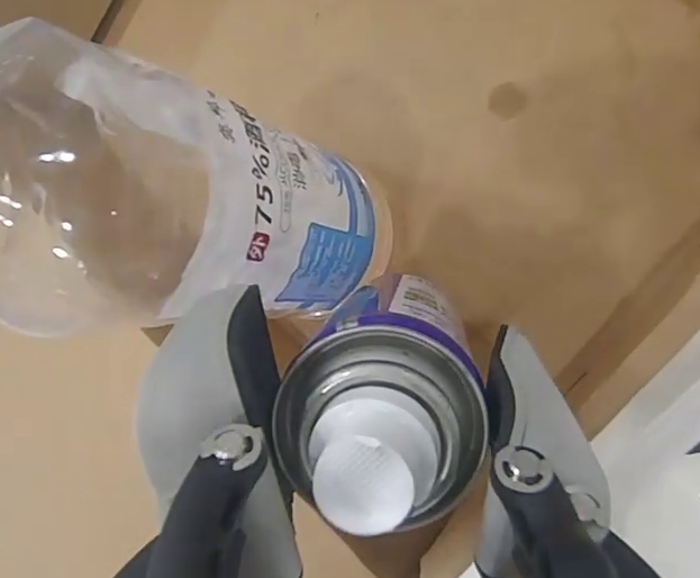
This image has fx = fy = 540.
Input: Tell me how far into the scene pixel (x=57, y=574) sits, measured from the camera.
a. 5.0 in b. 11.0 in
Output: b. 11.0 in
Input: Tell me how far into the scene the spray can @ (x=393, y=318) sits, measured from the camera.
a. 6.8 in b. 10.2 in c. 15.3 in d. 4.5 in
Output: d. 4.5 in
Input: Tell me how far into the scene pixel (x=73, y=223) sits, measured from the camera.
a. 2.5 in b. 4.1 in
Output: b. 4.1 in
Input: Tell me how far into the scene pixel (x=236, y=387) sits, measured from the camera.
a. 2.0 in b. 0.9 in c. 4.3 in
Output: c. 4.3 in
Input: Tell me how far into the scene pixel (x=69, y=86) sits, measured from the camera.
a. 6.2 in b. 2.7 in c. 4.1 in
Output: c. 4.1 in
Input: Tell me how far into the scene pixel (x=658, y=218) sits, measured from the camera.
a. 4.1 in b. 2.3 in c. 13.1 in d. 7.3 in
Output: d. 7.3 in
